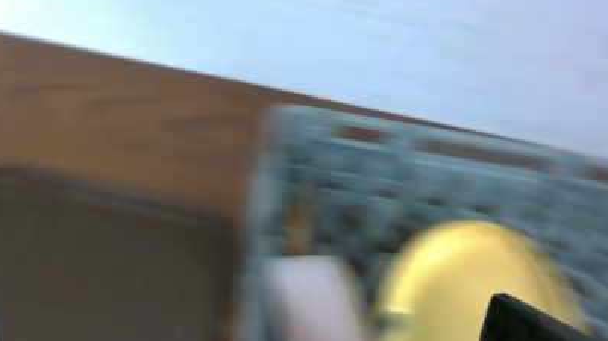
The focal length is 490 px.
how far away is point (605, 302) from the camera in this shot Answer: about 0.565 meters
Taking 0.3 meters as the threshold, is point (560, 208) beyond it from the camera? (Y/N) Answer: Y
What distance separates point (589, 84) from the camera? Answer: about 0.651 meters
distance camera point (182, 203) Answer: about 0.530 meters
